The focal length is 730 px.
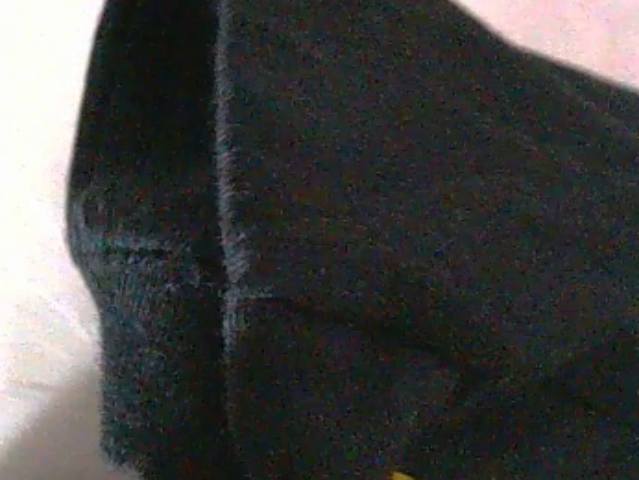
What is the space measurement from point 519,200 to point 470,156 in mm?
18

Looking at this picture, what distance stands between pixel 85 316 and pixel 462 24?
0.110 metres

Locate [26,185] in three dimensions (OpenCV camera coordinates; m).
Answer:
(-0.063, -0.012, 0.156)

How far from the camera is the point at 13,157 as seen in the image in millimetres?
155

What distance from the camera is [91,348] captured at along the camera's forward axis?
0.528 feet

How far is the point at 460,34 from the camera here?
17.0 cm

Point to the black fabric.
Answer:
[473,268]

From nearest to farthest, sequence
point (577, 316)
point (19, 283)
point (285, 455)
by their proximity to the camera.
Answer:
point (285, 455), point (19, 283), point (577, 316)

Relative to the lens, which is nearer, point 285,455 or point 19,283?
point 285,455

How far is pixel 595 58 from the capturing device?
188mm

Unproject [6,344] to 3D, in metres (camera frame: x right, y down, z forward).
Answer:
(-0.068, 0.023, 0.156)

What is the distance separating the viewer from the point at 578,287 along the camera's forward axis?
0.179m

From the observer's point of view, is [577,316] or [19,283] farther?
[577,316]

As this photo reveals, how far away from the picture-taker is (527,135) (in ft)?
0.576

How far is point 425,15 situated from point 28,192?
9.6 cm

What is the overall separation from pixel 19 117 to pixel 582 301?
0.138 m

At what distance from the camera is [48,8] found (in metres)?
0.155

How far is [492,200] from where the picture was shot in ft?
0.538
